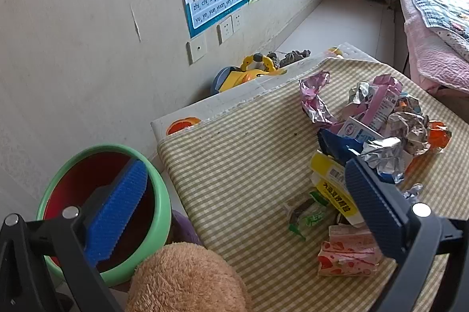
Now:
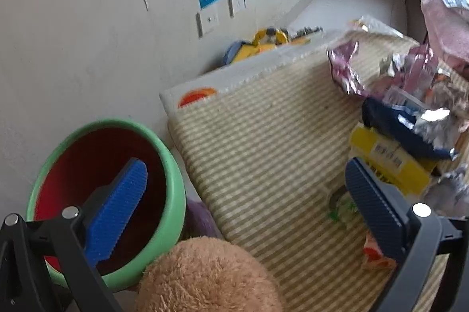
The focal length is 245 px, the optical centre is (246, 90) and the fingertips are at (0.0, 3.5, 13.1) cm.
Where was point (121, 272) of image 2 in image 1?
[116, 269]
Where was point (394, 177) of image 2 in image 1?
[346, 197]
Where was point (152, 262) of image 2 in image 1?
[142, 261]
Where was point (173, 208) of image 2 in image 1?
[160, 217]
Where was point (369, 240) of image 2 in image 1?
[323, 250]
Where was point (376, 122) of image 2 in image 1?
[330, 150]
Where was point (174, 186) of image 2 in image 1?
[161, 200]
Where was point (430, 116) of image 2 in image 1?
[380, 144]
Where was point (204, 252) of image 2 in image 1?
[181, 252]
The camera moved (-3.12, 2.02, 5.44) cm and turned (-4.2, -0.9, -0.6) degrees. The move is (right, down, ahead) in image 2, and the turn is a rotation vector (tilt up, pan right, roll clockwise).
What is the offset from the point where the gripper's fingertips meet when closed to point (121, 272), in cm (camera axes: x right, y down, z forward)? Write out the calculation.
In image 1: (116, 269)
Lens distortion: too large to triangulate
Depth by eye ≈ 15.8 cm
Right of the camera ≈ -11.8 cm
Down from the camera ≈ 17.0 cm
Offset = (right, down, depth) − fingertips = (-11.8, 17.0, 15.8) − (0.0, 3.5, 13.1) = (-11.8, 13.5, 2.7) cm
Between the fingers? no
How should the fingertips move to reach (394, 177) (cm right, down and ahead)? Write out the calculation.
In image 1: (346, 197)
Lens distortion: too large to triangulate
Depth by eye ≈ 20.8 cm
Right of the camera ≈ 15.2 cm
Down from the camera ≈ 9.0 cm
Offset = (right, down, depth) − fingertips = (15.2, 9.0, 20.8) − (0.0, 3.5, 13.1) = (15.2, 5.5, 7.7) cm
Between the fingers? no
